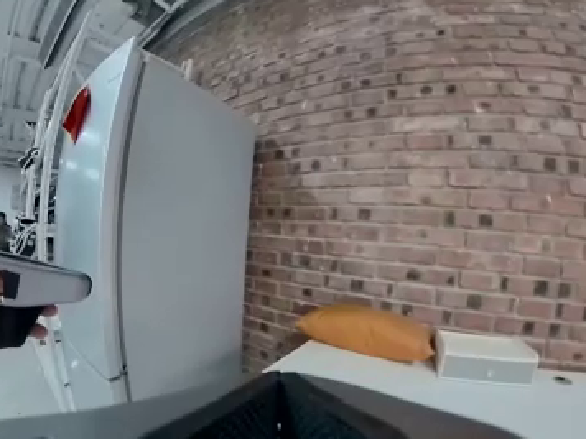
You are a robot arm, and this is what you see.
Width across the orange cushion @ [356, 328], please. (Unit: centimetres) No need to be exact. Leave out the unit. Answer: 12
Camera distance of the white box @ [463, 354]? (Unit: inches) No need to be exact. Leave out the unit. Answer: 19
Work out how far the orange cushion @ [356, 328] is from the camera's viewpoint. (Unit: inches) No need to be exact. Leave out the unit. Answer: 25
